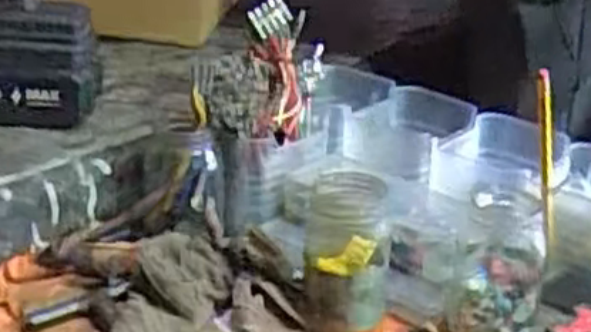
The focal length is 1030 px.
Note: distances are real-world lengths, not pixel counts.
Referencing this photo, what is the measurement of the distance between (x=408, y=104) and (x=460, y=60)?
0.21m

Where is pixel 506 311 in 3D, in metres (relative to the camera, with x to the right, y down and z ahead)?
(0.147, 0.101, 0.721)

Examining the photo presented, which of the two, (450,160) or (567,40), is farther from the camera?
(567,40)

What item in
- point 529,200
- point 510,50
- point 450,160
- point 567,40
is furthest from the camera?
point 510,50

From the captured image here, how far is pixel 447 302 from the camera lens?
753 millimetres

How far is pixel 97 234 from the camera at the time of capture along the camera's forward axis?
0.82 m

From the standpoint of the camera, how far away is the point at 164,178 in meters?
0.82

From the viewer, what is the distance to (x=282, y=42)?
0.89 metres

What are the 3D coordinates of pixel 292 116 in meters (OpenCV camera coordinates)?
(-0.002, -0.041, 0.849)

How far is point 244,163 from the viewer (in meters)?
0.84

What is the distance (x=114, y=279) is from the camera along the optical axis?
76.7 cm

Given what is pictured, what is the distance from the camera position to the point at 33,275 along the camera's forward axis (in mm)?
776

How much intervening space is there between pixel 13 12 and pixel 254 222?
0.26 m

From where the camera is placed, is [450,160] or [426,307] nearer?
[426,307]

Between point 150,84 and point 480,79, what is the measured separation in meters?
0.33

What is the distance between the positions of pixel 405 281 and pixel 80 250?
0.798ft

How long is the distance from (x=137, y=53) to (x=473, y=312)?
512mm

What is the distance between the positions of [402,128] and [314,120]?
0.266ft

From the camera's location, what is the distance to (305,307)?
2.393 feet

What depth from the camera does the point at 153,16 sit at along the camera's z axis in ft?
3.49

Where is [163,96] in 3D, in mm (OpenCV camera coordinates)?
(-119, -63, 936)

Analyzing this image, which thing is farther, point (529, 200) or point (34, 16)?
point (34, 16)

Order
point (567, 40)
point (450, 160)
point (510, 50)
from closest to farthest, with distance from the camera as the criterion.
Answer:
point (450, 160), point (567, 40), point (510, 50)
